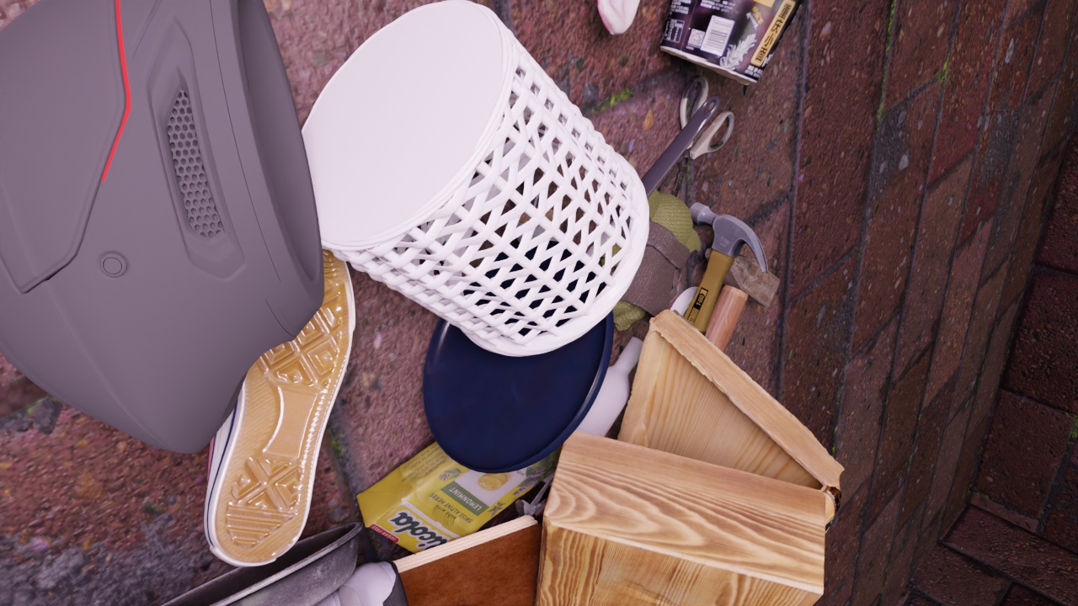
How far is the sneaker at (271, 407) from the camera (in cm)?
54.6
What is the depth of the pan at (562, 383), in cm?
62.2
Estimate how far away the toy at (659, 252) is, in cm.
83.1
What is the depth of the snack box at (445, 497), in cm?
73.2
